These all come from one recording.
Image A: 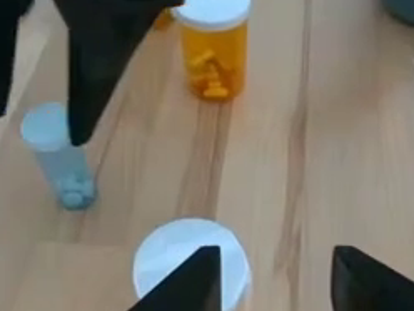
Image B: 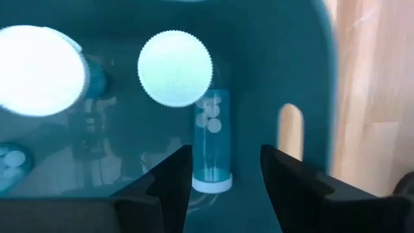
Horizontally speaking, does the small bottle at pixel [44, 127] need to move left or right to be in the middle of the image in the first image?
right
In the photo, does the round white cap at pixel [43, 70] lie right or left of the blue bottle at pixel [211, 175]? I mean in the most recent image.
left
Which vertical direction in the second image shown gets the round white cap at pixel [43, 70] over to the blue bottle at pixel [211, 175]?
down
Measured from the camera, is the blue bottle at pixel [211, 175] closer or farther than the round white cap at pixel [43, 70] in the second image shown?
farther
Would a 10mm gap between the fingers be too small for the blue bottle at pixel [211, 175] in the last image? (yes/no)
yes
